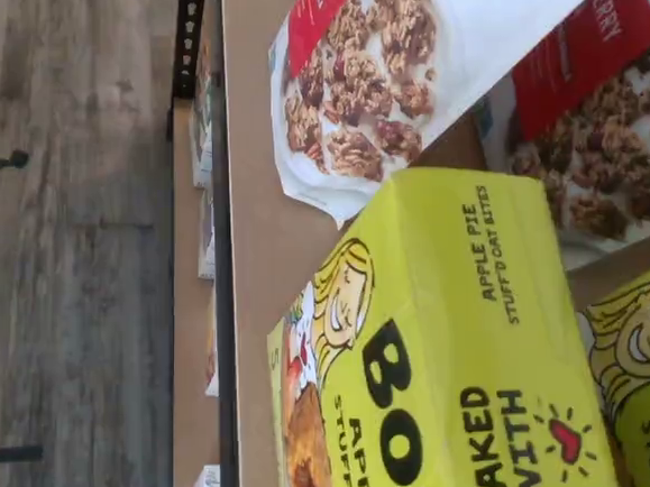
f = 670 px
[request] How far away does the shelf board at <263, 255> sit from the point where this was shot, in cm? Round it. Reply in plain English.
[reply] The shelf board at <263, 255> sits about 34cm away.
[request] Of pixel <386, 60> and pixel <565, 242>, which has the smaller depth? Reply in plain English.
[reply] That would be pixel <386, 60>.
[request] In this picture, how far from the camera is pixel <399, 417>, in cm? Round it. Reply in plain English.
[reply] Depth: 17cm.
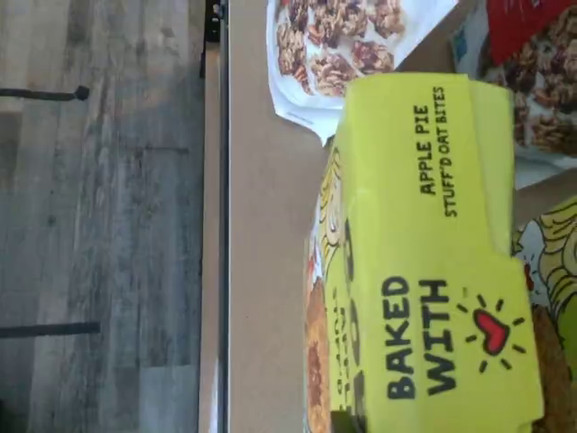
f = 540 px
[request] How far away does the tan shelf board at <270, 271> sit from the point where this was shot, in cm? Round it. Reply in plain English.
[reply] The tan shelf board at <270, 271> sits about 29cm away.
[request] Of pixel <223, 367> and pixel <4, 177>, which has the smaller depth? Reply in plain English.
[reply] That would be pixel <223, 367>.
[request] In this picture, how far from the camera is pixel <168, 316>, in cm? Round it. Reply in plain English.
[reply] Depth: 98cm.
